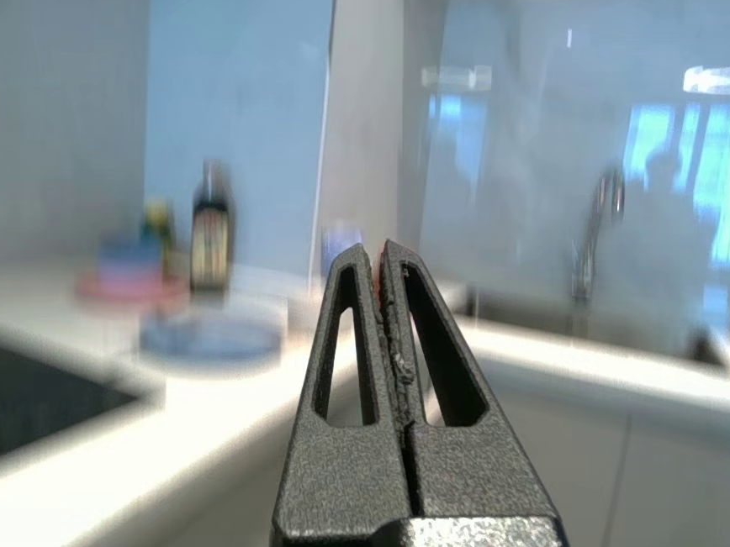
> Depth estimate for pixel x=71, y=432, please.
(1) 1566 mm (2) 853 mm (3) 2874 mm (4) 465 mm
4
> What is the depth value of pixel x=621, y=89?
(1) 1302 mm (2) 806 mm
1
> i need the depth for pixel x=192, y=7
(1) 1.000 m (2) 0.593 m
1
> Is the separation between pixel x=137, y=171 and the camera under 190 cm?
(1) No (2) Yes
2
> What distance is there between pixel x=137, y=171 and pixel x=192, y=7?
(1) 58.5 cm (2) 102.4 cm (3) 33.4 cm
3
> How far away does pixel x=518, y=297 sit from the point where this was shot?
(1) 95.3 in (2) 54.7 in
2
